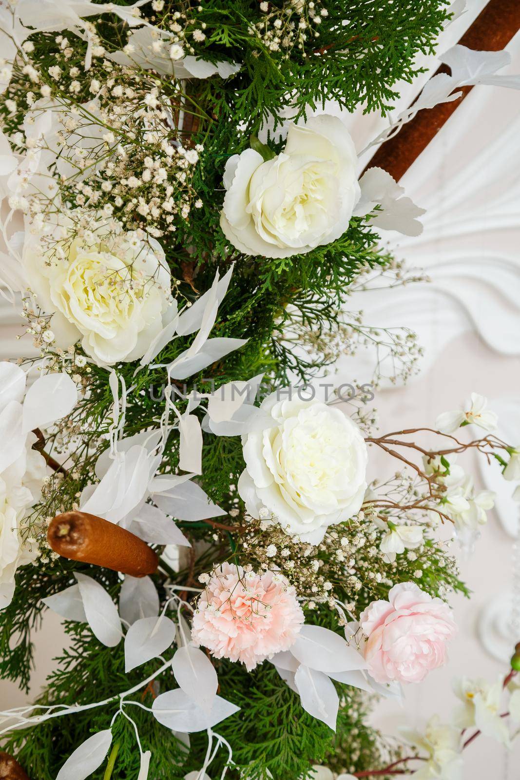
Report the depth value at the cream rose bloom at <100, 289>. Answer: 49.9 cm
Any idea how far the point at <425, 616> is from the brown dried pod at <101, 544>? Answer: 24.4 cm
What's the z-distance of the brown dried pod at <101, 544> from the camera? Answer: 46.4 cm
I'd like the distance from the camera to the pink carnation at <246, 615>. Answer: 53.1 cm
What's the depth to the point at <48, 41>? Answer: 55.7 cm
